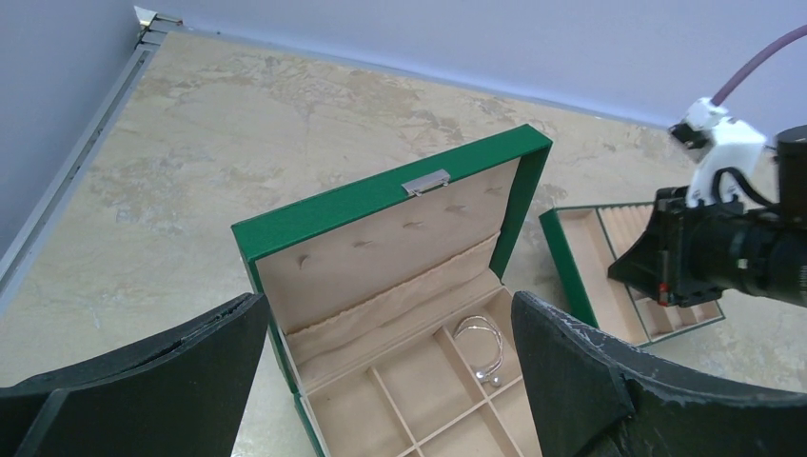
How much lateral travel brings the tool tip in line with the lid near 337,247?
The lateral move that lines the hand up with the lid near 337,247 is 4.0 cm to the left.
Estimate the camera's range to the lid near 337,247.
The depth of the lid near 337,247 is 27.0 cm.
